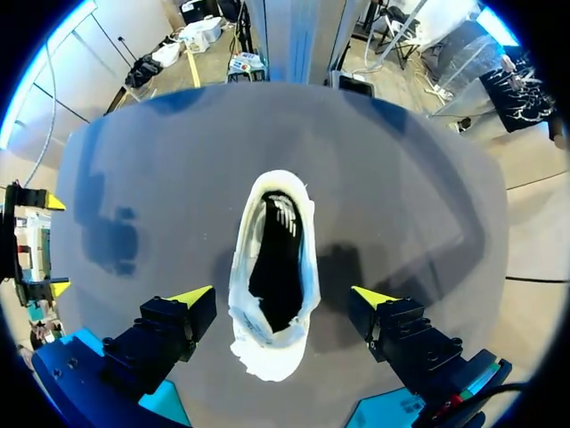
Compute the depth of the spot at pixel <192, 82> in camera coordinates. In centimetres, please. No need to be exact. 117 centimetres
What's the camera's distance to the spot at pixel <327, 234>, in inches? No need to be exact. 11 inches
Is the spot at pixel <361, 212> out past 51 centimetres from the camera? No
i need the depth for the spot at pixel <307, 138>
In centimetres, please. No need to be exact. 29 centimetres
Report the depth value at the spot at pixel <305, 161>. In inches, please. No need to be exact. 11 inches
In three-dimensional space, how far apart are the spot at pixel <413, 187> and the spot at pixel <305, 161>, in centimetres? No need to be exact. 21 centimetres
